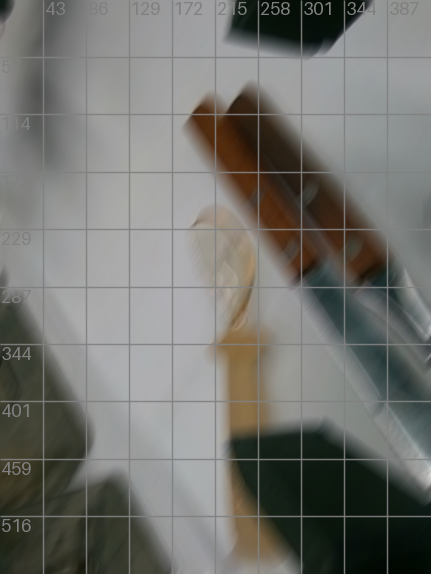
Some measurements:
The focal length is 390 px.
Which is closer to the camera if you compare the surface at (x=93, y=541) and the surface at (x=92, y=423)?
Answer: The surface at (x=93, y=541).
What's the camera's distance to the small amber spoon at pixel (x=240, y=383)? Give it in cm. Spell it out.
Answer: Fifteen centimetres.
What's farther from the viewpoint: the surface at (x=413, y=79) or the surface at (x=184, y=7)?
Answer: The surface at (x=184, y=7).
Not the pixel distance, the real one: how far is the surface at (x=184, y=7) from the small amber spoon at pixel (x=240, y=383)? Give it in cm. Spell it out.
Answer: Twenty-one centimetres.
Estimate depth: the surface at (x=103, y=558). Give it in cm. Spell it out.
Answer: Seventeen centimetres.
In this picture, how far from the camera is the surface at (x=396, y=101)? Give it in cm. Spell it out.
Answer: Thirteen centimetres.
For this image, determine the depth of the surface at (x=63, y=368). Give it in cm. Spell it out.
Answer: Twenty-six centimetres.
